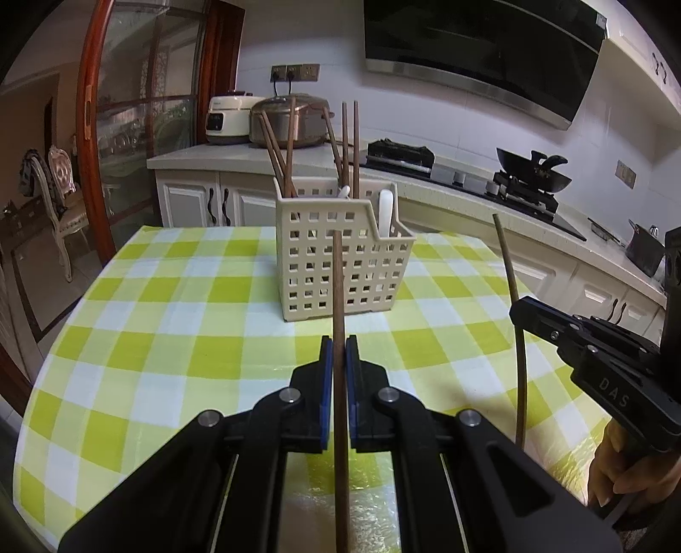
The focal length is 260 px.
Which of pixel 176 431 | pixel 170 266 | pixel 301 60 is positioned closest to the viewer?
pixel 176 431

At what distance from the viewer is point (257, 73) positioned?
39.25 inches

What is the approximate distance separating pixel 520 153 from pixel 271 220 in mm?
1084

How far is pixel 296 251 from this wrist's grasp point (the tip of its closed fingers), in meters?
0.14

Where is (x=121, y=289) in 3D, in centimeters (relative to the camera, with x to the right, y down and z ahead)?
(-33.5, 1.4, 29.9)

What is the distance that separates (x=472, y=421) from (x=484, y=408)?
0.709ft

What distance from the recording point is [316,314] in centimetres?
30.6

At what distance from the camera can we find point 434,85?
83.7 centimetres

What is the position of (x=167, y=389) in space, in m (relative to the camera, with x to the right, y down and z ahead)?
(-0.168, 0.107, 0.200)

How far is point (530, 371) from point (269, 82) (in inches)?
58.12

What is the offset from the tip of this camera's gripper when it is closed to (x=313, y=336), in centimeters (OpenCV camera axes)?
(-2.9, 2.8, 15.8)

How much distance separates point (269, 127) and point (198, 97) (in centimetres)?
127.3

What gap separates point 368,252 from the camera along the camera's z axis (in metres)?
0.27

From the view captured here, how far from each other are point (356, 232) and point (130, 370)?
28.4 cm

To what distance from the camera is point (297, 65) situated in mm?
935

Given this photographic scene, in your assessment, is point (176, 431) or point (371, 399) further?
point (176, 431)

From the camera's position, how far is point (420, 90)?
87.2 centimetres

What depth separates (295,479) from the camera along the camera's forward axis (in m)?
0.16

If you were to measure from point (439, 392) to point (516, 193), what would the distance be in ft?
2.45

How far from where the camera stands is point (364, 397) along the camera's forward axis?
81 millimetres

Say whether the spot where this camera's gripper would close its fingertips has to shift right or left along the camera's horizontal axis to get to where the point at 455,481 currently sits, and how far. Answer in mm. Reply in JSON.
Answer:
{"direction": "right", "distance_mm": 34}

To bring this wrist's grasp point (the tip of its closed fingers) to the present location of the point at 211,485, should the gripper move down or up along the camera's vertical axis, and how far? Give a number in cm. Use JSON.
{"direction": "down", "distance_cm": 1.8}

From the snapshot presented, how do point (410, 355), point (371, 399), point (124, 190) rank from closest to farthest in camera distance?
point (371, 399), point (410, 355), point (124, 190)

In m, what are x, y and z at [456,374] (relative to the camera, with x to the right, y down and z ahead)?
(0.130, 0.106, 0.259)

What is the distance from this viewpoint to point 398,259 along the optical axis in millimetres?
293

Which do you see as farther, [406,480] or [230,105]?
[230,105]

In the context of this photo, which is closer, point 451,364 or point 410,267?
point 451,364
